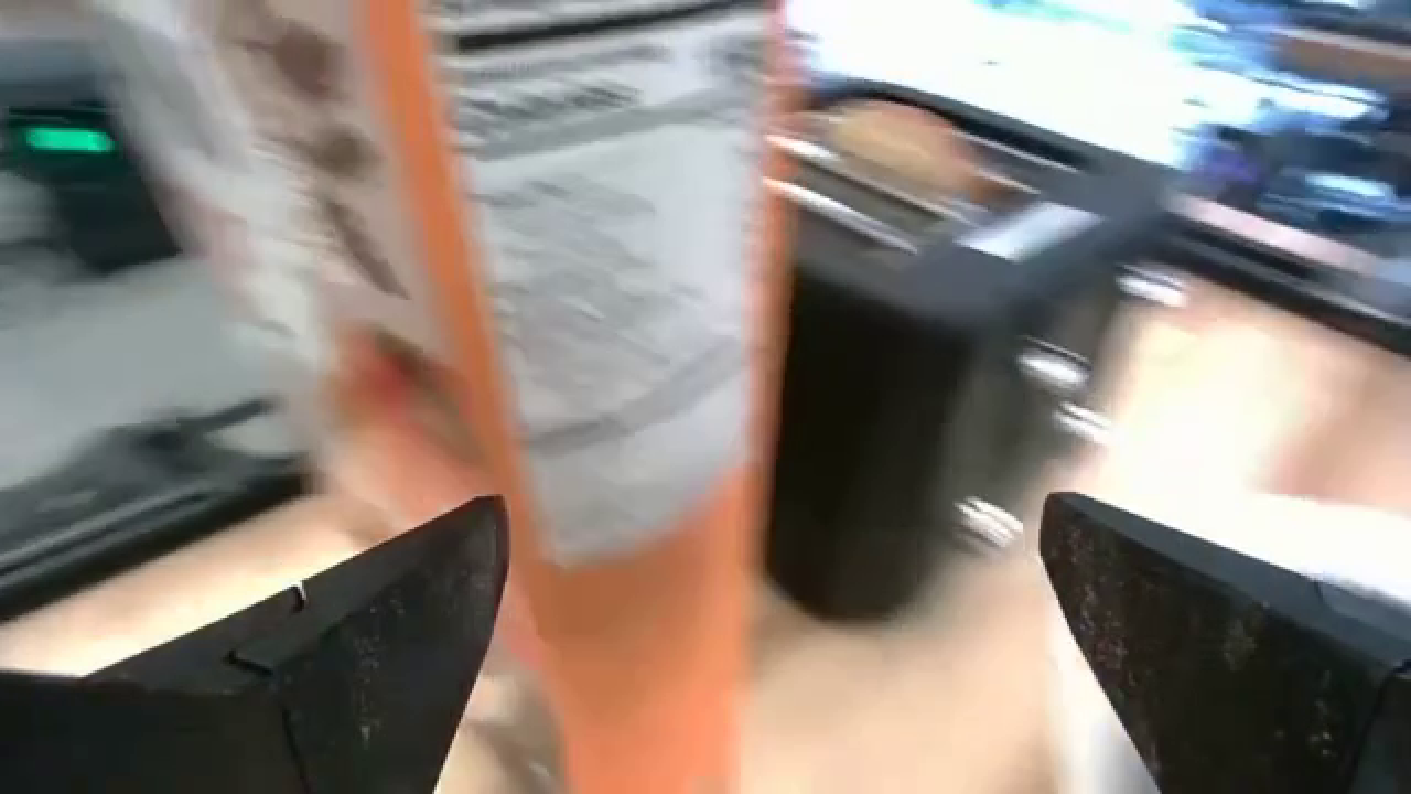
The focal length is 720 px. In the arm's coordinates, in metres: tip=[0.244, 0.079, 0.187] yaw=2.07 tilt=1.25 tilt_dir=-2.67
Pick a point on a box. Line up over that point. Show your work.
Box: at (596, 329)
Going straight down, the gripper lands: below the image
Gap right in the image ≈ -0.028 m
Gap up in the image ≈ 0.017 m
Image right, in the arm's axes = (cos(yaw), sin(yaw)) = (cos(2.07), sin(2.07)) = (-0.479, 0.878)
Image up, in the arm's axes = (-sin(yaw), cos(yaw)) = (-0.878, -0.479)
Move = gap right · image right + gap up · image up = -0.028 · (-0.479, 0.878) + 0.017 · (-0.878, -0.479) = (-0.002, -0.033) m
Target = tip + move = (0.244, 0.079) + (-0.002, -0.033) = (0.242, 0.046) m
Length of the move = √((-0.002)² + (-0.033)²) = 0.033 m
Lined up to begin with (within 0.02 m)? 0.033 ≥ 0.02, so no
